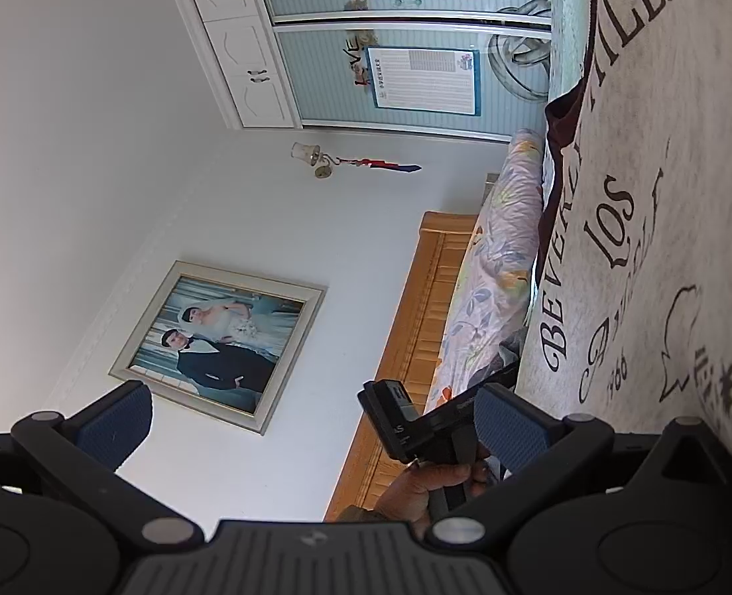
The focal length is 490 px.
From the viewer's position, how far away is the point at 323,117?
9.788 ft

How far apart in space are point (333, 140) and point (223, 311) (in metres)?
1.300

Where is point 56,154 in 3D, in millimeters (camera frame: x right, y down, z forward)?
(-1435, -660, 1915)

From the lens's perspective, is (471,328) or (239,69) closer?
(471,328)

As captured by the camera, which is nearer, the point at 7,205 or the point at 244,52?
the point at 7,205

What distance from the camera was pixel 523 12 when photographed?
2.066 m

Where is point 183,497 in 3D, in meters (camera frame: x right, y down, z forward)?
(-0.713, 0.816, 1.785)

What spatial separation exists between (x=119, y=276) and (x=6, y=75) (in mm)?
1255

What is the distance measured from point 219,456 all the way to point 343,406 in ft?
1.791

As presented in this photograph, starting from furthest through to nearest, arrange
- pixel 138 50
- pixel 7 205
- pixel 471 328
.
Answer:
1. pixel 138 50
2. pixel 7 205
3. pixel 471 328

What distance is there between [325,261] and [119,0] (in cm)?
176.1

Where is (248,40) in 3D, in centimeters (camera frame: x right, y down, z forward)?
(-67.3, -151.6, 258.8)

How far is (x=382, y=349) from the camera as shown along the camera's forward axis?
82.15 inches

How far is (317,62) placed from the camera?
2.653 metres

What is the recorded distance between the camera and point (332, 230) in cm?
250.8

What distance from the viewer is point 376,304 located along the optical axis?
2.223 meters

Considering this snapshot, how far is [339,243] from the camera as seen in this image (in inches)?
96.55

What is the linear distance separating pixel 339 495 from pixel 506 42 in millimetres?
2213

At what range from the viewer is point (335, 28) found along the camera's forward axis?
2.436 meters

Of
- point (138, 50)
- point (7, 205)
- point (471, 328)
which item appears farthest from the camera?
point (138, 50)

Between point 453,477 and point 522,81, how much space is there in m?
2.458

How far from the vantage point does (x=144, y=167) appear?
2491mm

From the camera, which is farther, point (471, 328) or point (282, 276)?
point (282, 276)
